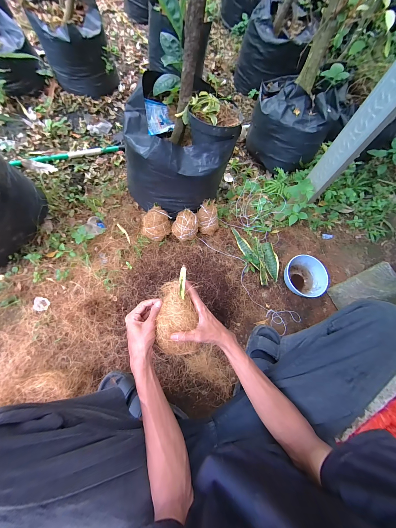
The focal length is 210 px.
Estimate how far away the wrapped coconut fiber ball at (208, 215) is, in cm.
74.0
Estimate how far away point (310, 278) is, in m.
0.681
